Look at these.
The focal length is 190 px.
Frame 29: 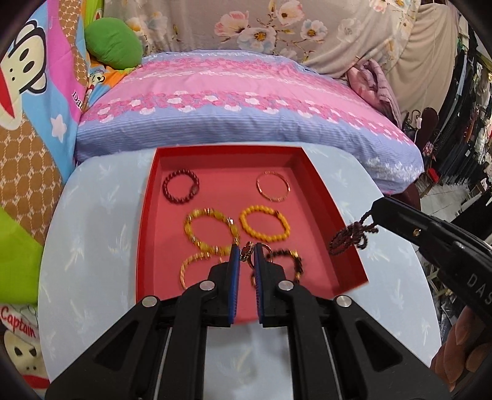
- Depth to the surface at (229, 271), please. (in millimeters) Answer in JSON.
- {"result_mm": 92}
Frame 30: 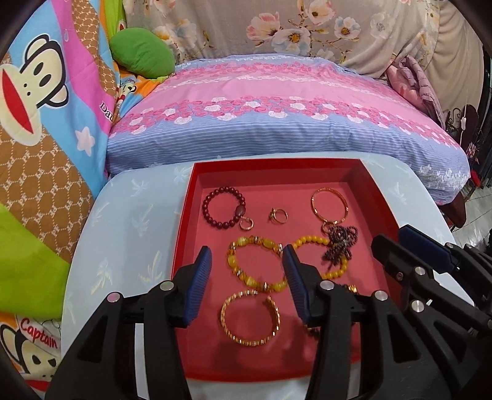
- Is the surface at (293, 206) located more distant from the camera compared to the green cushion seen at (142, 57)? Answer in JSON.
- {"result": false}
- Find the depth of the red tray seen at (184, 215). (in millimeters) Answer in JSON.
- {"result_mm": 195}
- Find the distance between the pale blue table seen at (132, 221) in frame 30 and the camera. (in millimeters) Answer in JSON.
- {"result_mm": 244}
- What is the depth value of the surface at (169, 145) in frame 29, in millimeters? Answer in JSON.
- {"result_mm": 385}
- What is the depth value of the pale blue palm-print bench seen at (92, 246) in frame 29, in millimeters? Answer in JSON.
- {"result_mm": 194}
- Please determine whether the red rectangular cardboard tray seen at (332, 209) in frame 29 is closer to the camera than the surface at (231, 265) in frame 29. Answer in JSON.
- {"result": false}
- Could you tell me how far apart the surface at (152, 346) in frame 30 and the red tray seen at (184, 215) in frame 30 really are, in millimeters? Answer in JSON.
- {"result_mm": 159}
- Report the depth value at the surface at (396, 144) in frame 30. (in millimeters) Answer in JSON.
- {"result_mm": 340}
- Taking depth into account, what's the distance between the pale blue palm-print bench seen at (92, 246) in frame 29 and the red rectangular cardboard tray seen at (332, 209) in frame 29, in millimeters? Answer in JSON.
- {"result_mm": 340}
